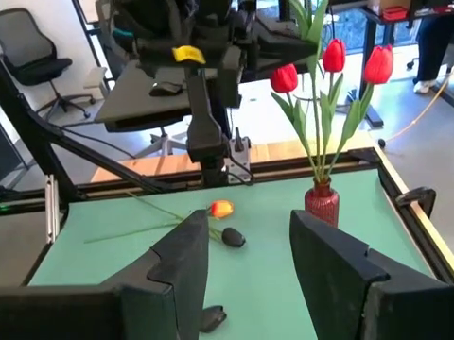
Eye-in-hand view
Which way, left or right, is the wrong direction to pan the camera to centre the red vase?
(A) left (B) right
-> (A)
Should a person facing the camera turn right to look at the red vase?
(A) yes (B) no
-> (B)
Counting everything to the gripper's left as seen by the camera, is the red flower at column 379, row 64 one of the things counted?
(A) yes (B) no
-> (B)
